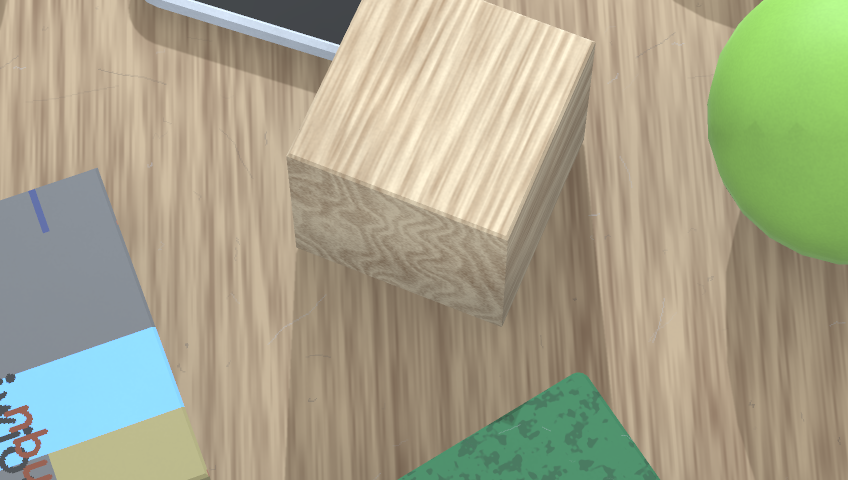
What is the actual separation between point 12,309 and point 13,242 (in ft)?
0.059

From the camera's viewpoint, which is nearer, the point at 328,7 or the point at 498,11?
the point at 498,11

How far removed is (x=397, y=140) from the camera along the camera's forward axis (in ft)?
2.188

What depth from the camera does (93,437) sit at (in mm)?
666

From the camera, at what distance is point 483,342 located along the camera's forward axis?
70.8 centimetres

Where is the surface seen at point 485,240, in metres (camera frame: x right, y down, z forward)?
(0.015, 0.000, 0.662)

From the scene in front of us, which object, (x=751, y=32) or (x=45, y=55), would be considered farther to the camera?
(x=45, y=55)

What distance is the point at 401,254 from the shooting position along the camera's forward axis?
692mm

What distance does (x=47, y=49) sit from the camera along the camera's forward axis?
0.741m

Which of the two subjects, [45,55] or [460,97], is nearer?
[460,97]

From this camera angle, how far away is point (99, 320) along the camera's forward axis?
0.678 meters

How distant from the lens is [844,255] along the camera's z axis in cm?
68.2

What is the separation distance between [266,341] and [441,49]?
0.297ft

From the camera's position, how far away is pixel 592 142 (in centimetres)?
73.0

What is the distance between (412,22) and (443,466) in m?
0.109

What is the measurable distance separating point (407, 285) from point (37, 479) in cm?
11.0

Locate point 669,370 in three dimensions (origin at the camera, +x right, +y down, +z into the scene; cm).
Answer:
(6.2, 3.3, 70.5)

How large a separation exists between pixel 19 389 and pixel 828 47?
21.1 centimetres

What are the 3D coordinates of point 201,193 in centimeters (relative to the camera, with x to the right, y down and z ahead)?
(-5.8, -1.2, 72.4)

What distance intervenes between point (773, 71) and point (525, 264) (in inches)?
3.32

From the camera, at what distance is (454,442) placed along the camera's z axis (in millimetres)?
697
